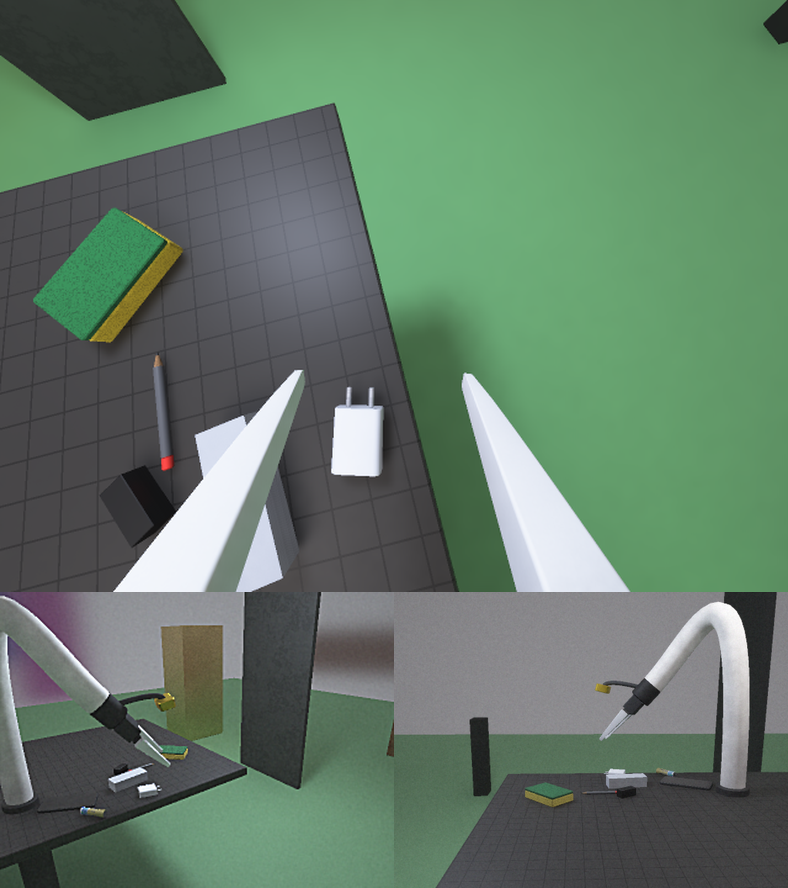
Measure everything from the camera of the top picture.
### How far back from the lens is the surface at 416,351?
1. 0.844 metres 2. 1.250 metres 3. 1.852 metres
1

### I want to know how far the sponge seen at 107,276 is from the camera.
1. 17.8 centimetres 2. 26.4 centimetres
2

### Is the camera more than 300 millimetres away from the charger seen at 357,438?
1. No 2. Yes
1

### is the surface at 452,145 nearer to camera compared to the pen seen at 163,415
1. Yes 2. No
2

